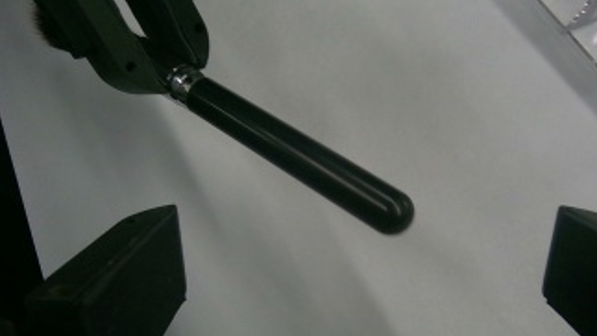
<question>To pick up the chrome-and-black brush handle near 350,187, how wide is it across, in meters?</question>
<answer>Side to side, the width of the chrome-and-black brush handle near 350,187 is about 0.011 meters.</answer>
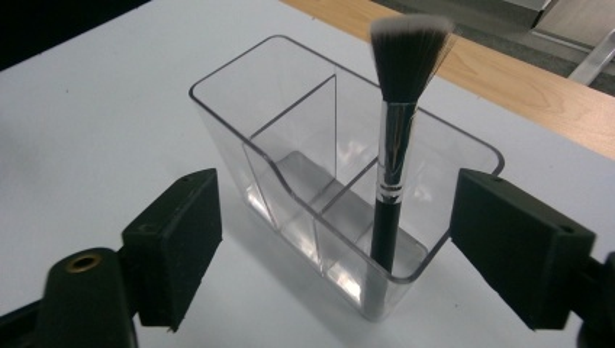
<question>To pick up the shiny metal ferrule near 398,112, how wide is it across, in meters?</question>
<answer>Side to side, the width of the shiny metal ferrule near 398,112 is about 0.010 meters.</answer>
